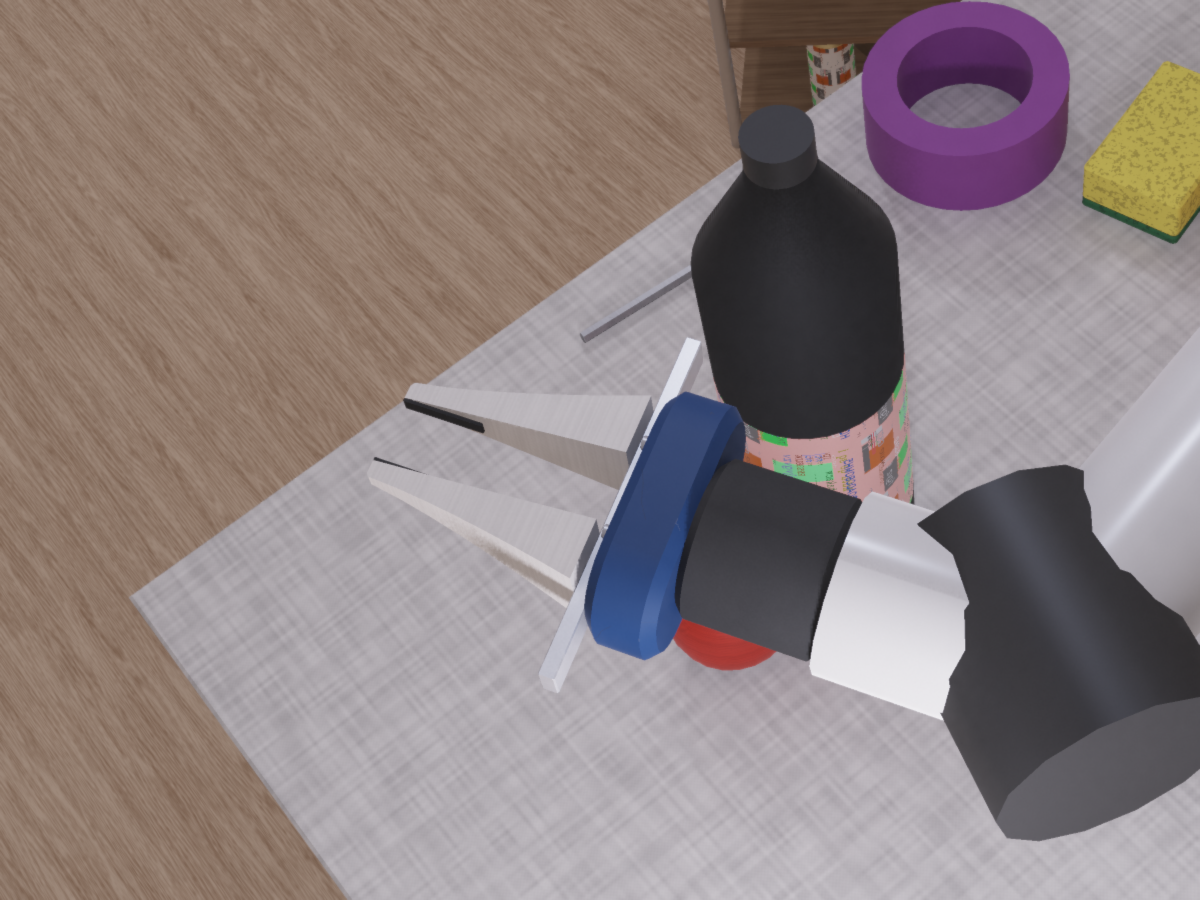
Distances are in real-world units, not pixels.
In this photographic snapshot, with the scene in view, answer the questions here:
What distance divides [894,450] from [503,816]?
0.869 ft

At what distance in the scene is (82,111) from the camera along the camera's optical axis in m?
2.589

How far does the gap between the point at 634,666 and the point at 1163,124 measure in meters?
0.422

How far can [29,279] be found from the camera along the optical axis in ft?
8.037

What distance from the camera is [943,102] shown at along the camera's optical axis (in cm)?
117.9

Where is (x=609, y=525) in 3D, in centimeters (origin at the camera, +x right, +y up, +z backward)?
(0.3, -2.4, -64.1)

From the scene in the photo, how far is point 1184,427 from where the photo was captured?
622 mm

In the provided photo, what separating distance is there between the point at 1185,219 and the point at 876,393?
1.006 ft

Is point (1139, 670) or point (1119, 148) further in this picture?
point (1119, 148)

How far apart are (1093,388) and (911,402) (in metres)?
0.096

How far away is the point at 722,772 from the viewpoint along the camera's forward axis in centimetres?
97.8

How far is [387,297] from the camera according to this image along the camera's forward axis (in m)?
2.341

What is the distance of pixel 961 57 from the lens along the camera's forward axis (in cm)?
116.5

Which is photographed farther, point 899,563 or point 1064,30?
point 1064,30

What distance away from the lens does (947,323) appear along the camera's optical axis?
1.096 meters

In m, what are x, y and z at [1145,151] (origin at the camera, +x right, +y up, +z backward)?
(0.300, 0.164, -1.093)

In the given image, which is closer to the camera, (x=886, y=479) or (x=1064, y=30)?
(x=886, y=479)

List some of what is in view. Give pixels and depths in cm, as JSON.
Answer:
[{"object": "bottle", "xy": [806, 315], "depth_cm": 81.8}]
